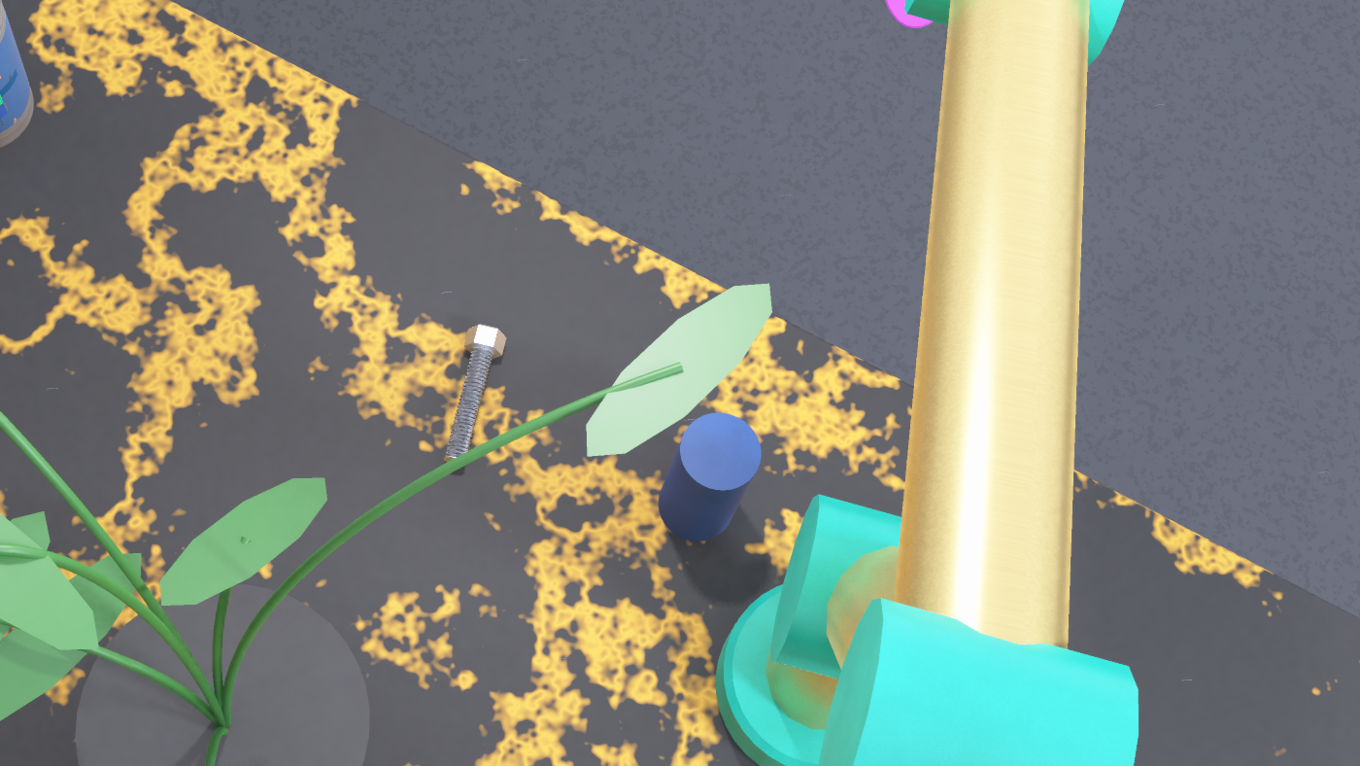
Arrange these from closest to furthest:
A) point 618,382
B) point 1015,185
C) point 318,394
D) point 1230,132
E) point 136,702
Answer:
point 618,382 < point 1015,185 < point 136,702 < point 318,394 < point 1230,132

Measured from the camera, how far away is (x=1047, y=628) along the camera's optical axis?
66.3 centimetres

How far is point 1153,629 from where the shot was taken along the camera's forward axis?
1.108 meters

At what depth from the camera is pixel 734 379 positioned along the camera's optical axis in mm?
1128

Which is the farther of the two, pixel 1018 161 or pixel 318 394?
pixel 318 394

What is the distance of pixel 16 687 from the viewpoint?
2.687ft

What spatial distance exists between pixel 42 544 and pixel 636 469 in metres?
0.366

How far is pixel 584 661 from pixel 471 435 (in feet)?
0.447

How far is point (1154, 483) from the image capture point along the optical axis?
6.685ft

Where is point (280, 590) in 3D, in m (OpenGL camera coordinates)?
(-0.149, -0.077, -0.748)

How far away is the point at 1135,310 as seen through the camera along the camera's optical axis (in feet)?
6.910

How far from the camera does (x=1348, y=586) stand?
79.74 inches

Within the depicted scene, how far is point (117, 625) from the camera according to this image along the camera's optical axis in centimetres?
103.3

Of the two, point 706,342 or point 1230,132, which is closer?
point 706,342

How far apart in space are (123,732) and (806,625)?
0.310m

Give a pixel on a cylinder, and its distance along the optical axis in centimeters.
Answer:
(708, 476), 101.0 centimeters

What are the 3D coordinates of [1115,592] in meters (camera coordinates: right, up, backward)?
(0.241, -0.116, -1.113)

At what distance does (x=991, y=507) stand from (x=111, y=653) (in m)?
0.375
